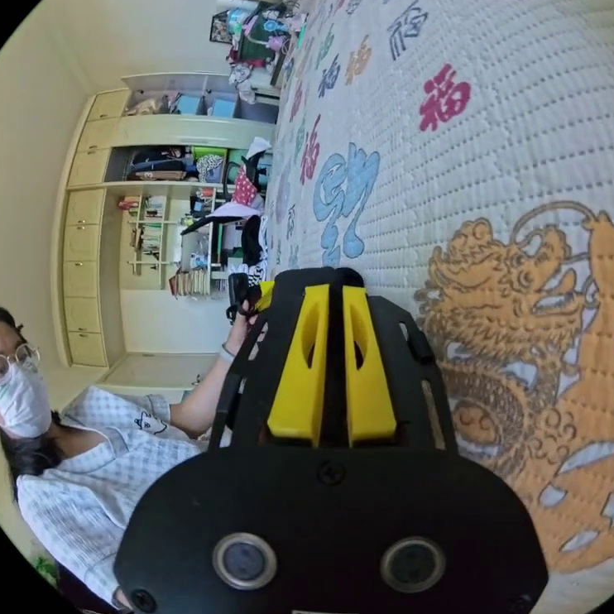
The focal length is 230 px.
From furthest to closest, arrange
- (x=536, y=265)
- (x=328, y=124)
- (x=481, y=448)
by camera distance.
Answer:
(x=328, y=124) → (x=481, y=448) → (x=536, y=265)

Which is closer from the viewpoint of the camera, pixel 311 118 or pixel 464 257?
pixel 464 257

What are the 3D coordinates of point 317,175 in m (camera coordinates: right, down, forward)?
(0.012, -0.196, 0.313)

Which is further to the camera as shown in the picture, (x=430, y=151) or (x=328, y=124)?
(x=328, y=124)

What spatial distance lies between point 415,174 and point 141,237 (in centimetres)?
345.7

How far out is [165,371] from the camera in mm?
2563

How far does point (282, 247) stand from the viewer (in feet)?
1.874

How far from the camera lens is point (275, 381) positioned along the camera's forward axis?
7.5 cm

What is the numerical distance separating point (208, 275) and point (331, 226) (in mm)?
2613

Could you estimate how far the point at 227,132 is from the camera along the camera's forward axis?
6.996ft

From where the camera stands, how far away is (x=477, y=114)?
0.248 ft

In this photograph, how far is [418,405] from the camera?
0.062 metres

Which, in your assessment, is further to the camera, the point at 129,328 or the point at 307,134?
the point at 129,328

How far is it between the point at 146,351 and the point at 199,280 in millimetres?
1503

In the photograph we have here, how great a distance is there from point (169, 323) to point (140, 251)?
104.0 cm

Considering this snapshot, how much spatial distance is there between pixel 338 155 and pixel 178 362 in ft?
10.817

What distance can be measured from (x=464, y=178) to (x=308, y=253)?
27.7cm

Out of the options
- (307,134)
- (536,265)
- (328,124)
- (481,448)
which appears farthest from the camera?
(307,134)

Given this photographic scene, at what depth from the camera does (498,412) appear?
80mm

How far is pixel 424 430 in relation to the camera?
0.056m

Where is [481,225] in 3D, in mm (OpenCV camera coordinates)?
(85, -40, 89)

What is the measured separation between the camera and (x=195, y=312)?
10.004 ft

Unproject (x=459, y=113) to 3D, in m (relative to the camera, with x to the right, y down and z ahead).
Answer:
(0.086, -0.113, 0.087)
